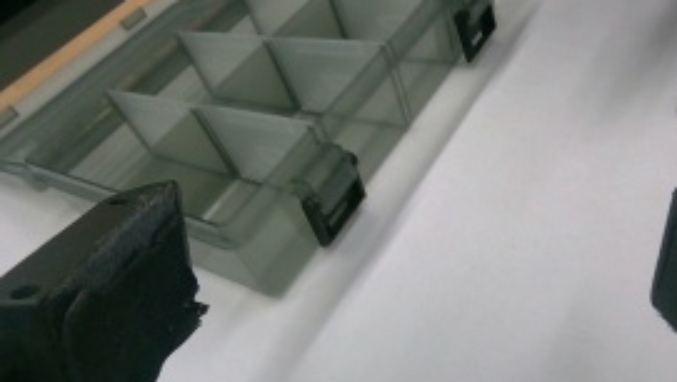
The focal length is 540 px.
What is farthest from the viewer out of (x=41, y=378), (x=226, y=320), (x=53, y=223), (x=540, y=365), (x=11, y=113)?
(x=11, y=113)

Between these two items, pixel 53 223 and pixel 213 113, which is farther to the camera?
pixel 53 223

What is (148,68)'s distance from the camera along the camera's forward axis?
27.5 cm

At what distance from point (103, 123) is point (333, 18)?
119 mm

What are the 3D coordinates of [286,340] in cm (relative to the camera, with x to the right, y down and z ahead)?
(-1.7, 5.0, 18.0)

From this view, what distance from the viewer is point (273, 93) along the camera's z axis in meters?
0.256

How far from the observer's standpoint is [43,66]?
1.636 feet

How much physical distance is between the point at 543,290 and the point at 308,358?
0.077 m

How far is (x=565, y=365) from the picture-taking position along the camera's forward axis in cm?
14.2

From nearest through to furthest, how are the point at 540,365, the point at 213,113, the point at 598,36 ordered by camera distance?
the point at 540,365, the point at 213,113, the point at 598,36

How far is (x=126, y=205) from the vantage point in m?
0.090

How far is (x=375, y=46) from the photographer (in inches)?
8.33

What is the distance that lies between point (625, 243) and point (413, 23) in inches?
4.58

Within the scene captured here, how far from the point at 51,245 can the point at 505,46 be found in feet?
0.755

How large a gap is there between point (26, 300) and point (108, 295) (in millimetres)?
12

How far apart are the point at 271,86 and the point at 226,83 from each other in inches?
0.99

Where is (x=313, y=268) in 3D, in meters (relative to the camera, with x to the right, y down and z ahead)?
(-0.009, 0.028, 0.198)

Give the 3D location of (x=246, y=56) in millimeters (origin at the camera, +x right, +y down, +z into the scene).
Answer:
(-42, -62, 263)

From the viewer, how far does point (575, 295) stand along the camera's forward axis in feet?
0.512

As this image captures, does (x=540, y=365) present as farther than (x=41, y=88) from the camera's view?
No

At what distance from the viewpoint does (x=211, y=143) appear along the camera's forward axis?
0.235m

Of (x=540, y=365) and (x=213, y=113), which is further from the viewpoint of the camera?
(x=213, y=113)

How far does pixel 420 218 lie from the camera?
0.653ft
